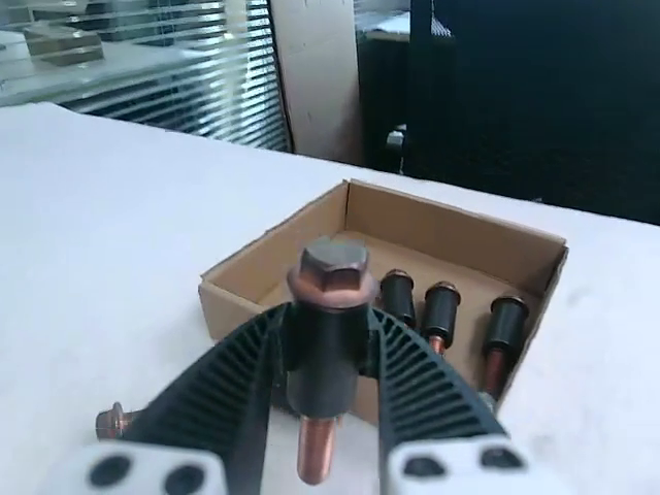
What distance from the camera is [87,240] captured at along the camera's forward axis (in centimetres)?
39.1

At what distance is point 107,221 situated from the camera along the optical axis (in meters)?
0.42

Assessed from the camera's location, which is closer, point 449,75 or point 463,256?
point 463,256

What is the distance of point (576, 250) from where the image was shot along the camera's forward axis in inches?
14.64

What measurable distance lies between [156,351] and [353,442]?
13.4 centimetres

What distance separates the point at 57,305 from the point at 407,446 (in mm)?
315

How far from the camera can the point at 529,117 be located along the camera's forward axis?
0.66 meters

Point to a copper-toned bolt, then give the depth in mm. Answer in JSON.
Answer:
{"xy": [331, 273], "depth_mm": 110}

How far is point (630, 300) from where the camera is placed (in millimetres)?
316

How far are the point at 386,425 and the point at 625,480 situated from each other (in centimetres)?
18.3

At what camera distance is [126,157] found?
55.6cm

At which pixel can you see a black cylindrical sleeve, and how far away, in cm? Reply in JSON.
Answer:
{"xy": [324, 371], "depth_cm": 12.0}

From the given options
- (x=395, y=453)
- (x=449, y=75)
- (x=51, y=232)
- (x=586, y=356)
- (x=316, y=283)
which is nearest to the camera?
(x=395, y=453)

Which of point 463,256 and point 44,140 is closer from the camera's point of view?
point 463,256

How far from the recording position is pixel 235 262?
10.78 inches

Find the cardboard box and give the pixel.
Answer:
[243, 295]

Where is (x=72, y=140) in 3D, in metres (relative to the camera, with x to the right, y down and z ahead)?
(-0.346, -0.138, 0.602)

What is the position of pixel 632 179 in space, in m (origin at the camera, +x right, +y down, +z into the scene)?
(0.386, -0.090, 0.616)

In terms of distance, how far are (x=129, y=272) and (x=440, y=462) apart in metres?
0.33

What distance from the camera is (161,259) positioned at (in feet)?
1.21
